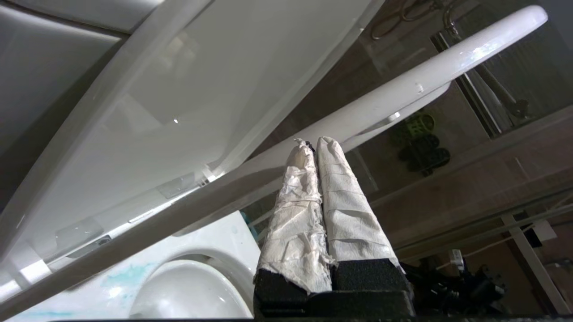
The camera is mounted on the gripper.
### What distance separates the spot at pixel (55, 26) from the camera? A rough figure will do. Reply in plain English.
Maybe 128 millimeters.

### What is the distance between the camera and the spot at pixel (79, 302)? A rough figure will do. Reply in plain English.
310 millimeters.

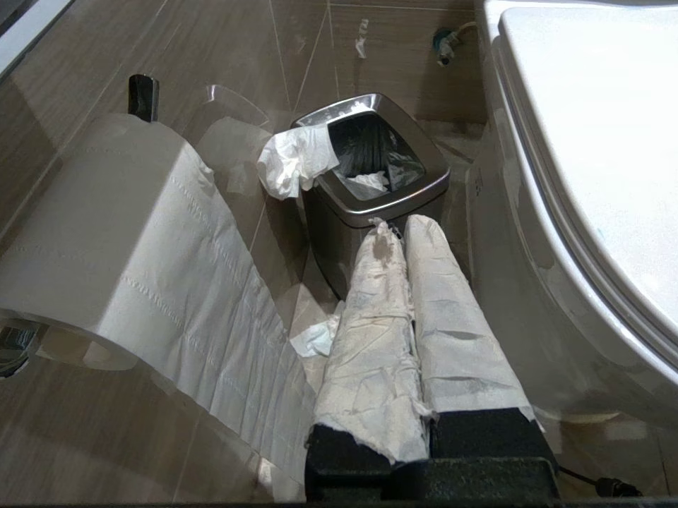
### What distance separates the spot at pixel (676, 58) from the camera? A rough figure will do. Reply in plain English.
Maybe 485 millimeters.

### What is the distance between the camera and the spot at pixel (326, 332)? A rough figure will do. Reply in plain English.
807 millimeters.

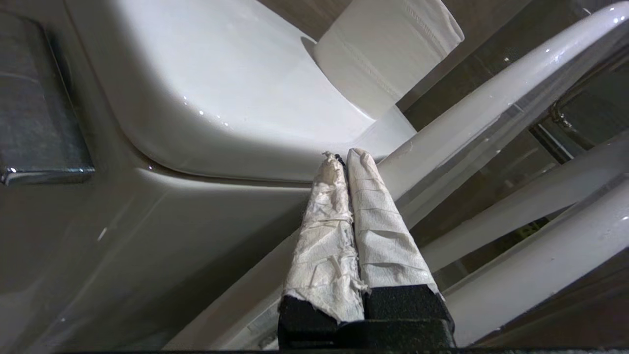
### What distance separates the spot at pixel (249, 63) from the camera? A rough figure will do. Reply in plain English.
Maybe 173 millimeters.

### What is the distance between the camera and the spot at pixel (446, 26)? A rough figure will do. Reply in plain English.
233 millimeters.

